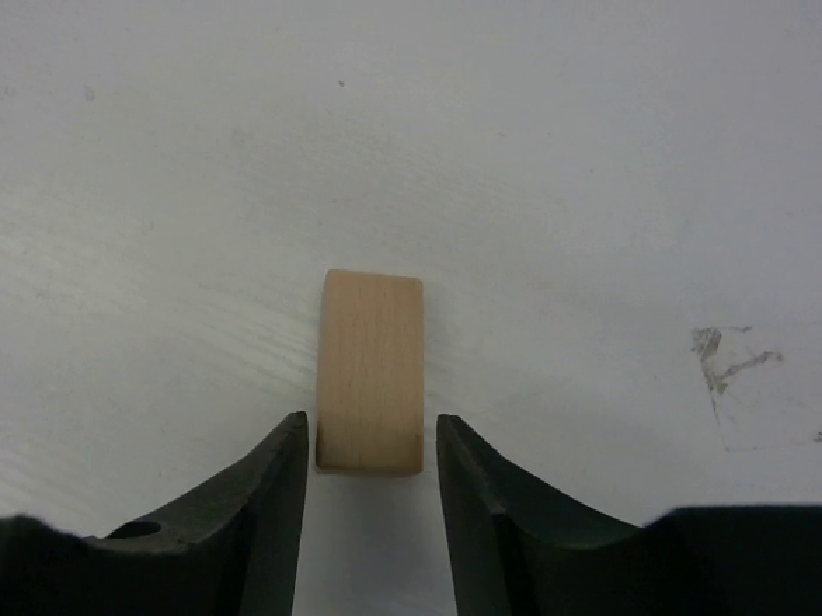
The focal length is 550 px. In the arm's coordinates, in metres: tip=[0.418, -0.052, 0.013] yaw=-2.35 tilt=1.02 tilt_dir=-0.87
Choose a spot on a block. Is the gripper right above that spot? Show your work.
Block: at (371, 316)
Where the gripper would land: (379, 412)
Offset right in the picture: about -0.003 m
Offset up in the picture: about 0.025 m
Picture right, in the arm's axes = (cos(yaw), sin(yaw)) = (cos(-2.35), sin(-2.35)) = (-0.703, -0.711)
Picture up, in the arm's axes = (-sin(yaw), cos(yaw)) = (0.711, -0.703)
Move = offset right * picture right + offset up * picture up = -0.003 * (-0.703, -0.711) + 0.025 * (0.711, -0.703) = (0.020, -0.015) m
New position = tip + move = (0.418, -0.052) + (0.020, -0.015) = (0.438, -0.067) m
Length of the move = sqrt(0.020^2 + (-0.015)^2) = 0.025 m
Lined up (within 0.02 m)? 0.025 >= 0.02, so no
